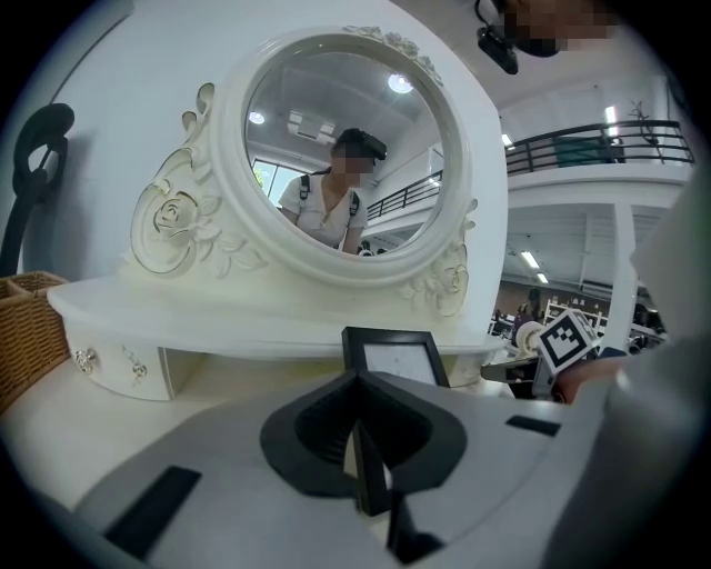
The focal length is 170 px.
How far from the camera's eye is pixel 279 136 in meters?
3.35

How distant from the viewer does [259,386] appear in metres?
0.18

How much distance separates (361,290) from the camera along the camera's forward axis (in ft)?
0.91

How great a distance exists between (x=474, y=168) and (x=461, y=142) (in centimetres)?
10.9

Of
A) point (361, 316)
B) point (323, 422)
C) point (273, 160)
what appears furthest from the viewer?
point (273, 160)

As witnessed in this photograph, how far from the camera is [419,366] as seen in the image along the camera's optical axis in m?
0.16

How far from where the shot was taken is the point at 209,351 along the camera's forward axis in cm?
10.1

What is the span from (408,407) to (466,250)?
1.354 feet

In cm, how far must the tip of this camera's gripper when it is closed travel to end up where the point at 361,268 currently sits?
16.6

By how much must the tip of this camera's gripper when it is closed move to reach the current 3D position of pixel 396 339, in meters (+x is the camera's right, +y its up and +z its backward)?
(0.035, -0.003, -0.058)

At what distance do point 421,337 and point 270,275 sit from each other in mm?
213

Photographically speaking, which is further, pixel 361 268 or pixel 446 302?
pixel 446 302

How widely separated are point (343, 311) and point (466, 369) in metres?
0.24

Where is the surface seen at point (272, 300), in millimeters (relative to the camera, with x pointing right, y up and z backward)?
(-118, -22, -227)

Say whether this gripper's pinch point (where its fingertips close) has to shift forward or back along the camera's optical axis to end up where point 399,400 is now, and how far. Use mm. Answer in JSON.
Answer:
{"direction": "back", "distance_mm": 43}

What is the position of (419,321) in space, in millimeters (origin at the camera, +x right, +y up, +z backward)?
(137, -77, -340)

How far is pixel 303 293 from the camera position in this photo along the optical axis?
0.24m

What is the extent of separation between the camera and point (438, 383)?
0.15 m

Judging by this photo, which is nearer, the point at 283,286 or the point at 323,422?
the point at 323,422

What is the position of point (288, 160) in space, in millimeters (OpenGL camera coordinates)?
(-1820, 3426, -3797)

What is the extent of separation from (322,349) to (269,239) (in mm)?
153

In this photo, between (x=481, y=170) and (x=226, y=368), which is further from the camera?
(x=481, y=170)

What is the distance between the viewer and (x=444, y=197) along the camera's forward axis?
34.6 cm

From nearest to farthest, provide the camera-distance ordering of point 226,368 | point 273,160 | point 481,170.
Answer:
point 226,368 < point 481,170 < point 273,160

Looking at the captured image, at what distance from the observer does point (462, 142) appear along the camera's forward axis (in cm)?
30.9

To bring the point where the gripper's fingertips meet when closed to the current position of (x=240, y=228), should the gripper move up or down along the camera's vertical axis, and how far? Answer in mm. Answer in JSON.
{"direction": "up", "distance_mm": 130}

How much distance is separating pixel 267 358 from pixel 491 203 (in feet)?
2.35
